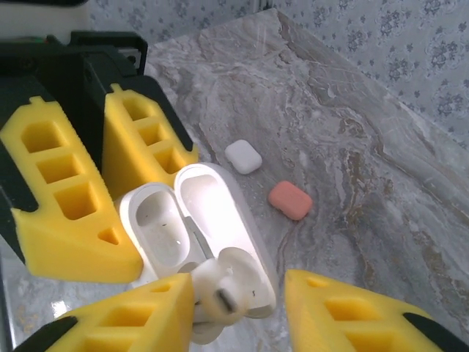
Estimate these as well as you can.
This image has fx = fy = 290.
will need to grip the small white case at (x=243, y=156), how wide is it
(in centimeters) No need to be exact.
6 centimetres
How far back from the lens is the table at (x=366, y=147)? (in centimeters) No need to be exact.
49 centimetres
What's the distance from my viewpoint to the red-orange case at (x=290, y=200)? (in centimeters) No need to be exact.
41 centimetres
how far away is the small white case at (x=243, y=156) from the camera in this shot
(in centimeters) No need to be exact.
45 centimetres
